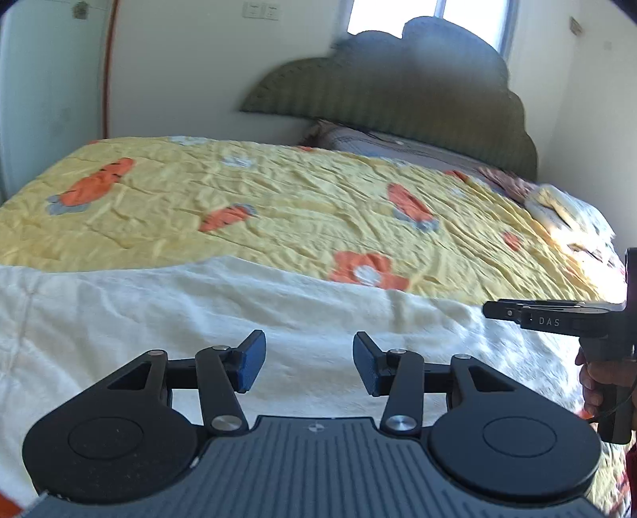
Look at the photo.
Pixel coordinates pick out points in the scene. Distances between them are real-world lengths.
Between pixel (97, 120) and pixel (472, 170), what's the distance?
194.1 cm

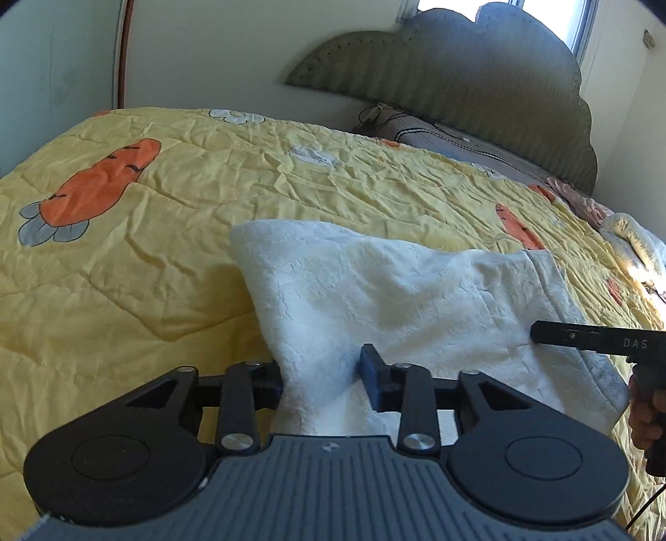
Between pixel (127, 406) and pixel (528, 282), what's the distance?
28.5 cm

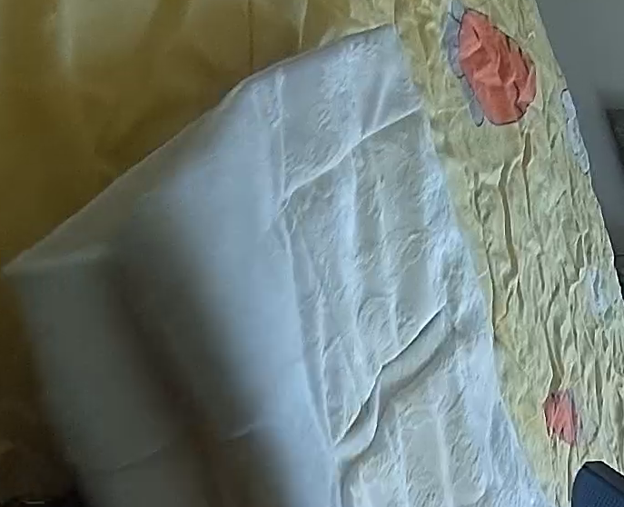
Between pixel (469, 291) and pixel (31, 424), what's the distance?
17.6 cm

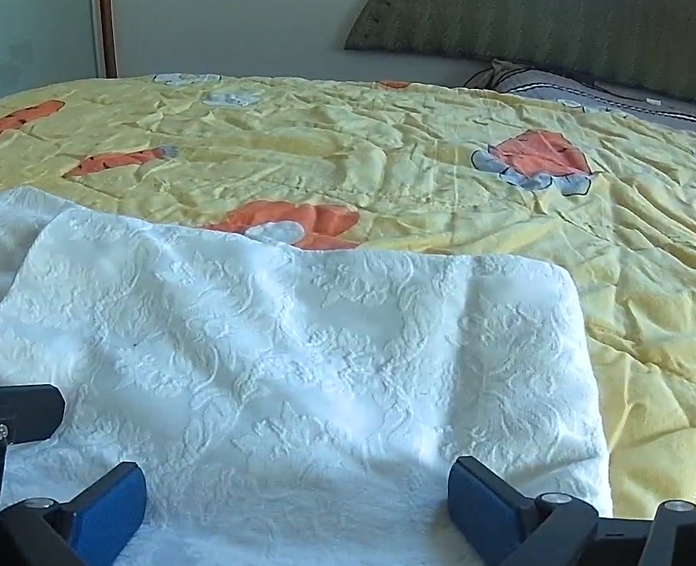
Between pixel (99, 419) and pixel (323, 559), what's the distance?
8.7 cm

